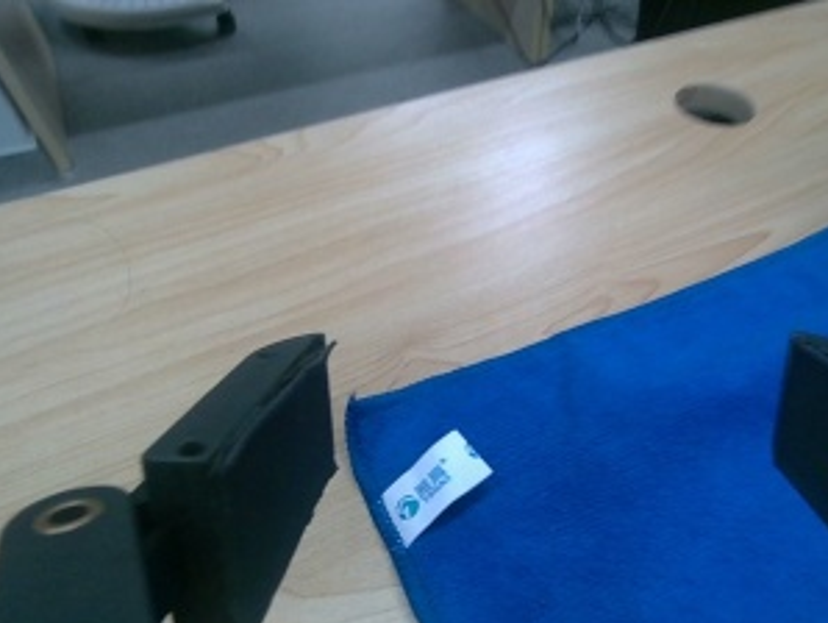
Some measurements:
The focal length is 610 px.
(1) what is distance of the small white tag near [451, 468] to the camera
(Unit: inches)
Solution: Around 7.7 inches
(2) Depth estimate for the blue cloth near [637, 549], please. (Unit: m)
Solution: Around 0.191 metres
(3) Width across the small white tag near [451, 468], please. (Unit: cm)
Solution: Around 1.6 centimetres
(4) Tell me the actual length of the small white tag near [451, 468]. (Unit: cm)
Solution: Around 3.4 centimetres
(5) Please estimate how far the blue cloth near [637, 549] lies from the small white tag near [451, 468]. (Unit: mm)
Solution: Around 64 millimetres
